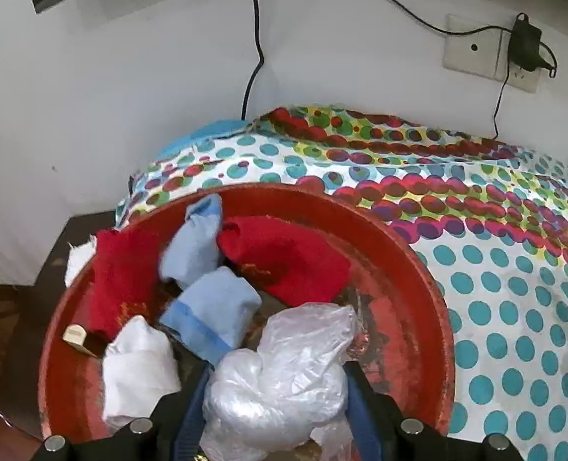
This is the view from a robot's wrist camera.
(1) Which one is more in the foreground, the spot at 212,269 or the spot at 263,405?
Solution: The nearer one is the spot at 263,405.
(2) I'd like to know which is nearer the camera: the spot at 94,176 or the spot at 392,247.
Solution: The nearer one is the spot at 392,247.
(3) Please tell me the depth of the spot at 166,362 as seen from the camera. Use metres.
Solution: Its depth is about 0.183 meters.
(4) So how far away from us is the spot at 140,307 in this picture in metres?
Solution: The spot at 140,307 sits about 0.214 meters away.
